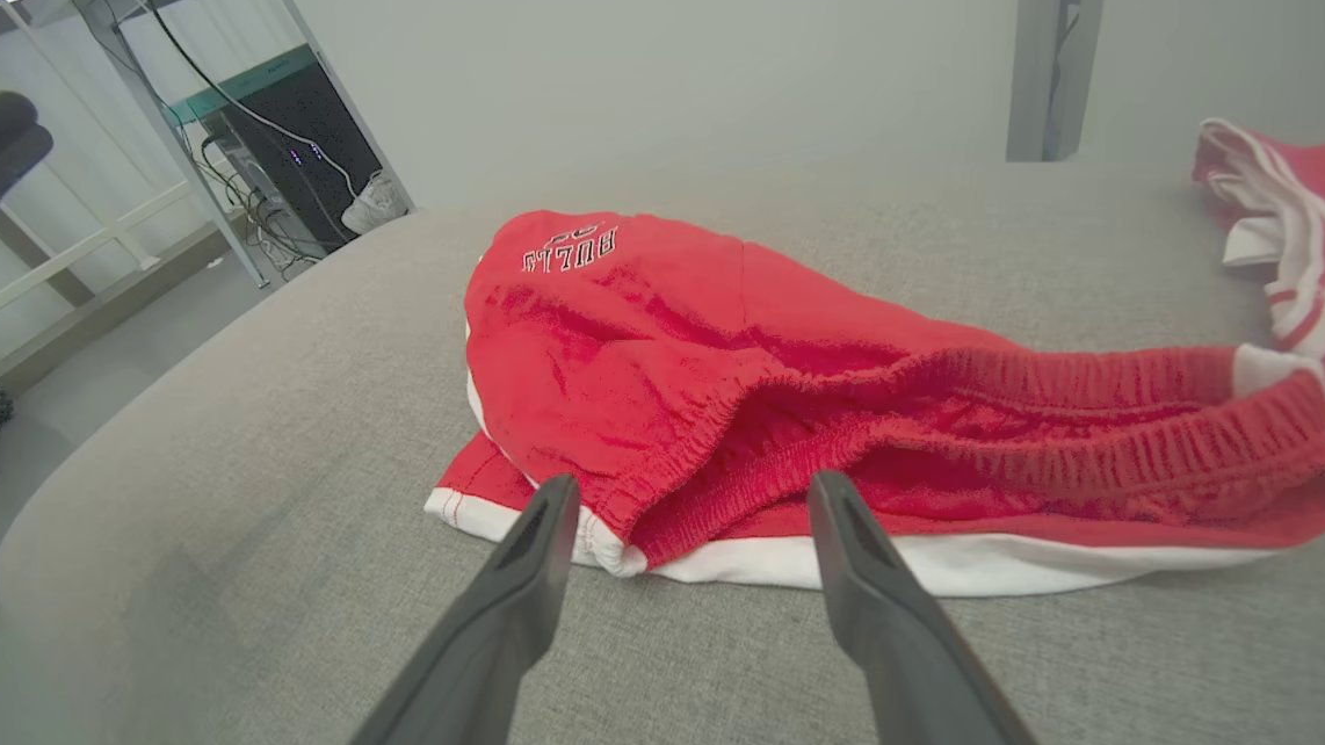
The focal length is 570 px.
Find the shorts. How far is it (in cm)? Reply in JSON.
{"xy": [666, 348], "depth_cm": 20.9}
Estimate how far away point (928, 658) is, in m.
0.070
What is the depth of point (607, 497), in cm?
17.0
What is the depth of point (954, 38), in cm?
51.9
